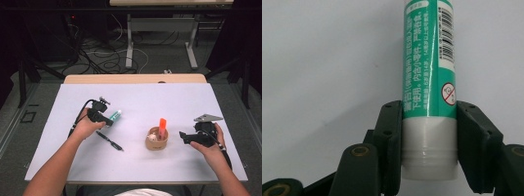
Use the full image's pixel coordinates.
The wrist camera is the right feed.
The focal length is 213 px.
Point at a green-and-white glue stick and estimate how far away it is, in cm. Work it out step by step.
Pixel: (429, 93)
Opposite edges: (403, 90), (454, 90)
Apparent size = 454 - 403 = 51 px
Actual size ≈ 2.4 cm
Distance from the camera = focal length * actual size / apparent size = 213 * 2.4 / 51 = 10.0 cm
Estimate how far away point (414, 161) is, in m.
0.089
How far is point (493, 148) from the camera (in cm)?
7.5
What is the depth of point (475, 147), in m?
0.080
